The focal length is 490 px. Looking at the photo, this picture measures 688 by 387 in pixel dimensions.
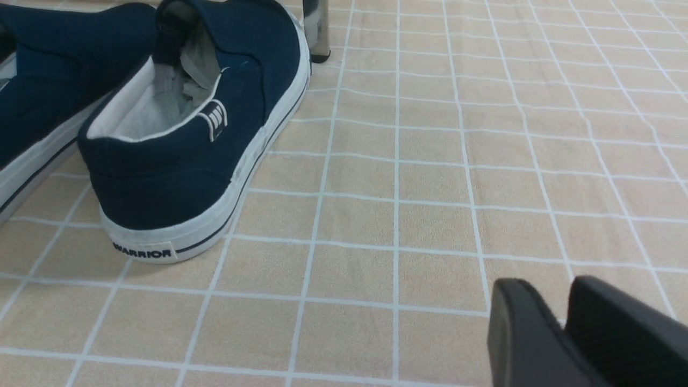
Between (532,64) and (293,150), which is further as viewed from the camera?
(532,64)

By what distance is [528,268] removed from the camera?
269mm

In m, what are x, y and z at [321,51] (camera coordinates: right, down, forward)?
(-0.028, -0.128, 0.416)

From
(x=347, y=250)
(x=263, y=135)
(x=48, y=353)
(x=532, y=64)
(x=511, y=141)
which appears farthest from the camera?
(x=532, y=64)

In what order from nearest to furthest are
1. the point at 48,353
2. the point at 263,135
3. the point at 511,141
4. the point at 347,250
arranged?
the point at 48,353 → the point at 347,250 → the point at 263,135 → the point at 511,141

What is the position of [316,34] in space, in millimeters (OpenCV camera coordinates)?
(-32, -141, 412)

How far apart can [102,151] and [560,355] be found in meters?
0.20

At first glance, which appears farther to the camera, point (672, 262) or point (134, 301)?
point (672, 262)

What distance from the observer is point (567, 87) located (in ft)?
1.33

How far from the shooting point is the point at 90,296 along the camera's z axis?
24.7 centimetres

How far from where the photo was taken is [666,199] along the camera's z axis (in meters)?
0.31

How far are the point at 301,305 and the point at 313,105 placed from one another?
18.1cm

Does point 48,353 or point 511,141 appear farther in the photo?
point 511,141

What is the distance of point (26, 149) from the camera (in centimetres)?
28.5

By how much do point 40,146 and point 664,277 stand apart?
14.47 inches

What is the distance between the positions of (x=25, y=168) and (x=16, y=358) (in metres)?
0.12

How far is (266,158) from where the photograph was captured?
0.33 meters

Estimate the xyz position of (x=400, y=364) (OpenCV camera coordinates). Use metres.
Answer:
(0.021, 0.075, 0.226)

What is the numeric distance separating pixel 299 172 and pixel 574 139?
20.1cm

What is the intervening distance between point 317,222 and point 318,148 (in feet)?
0.23

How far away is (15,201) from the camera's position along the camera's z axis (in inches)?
11.28

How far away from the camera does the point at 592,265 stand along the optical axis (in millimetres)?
272

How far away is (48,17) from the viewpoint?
29.8cm
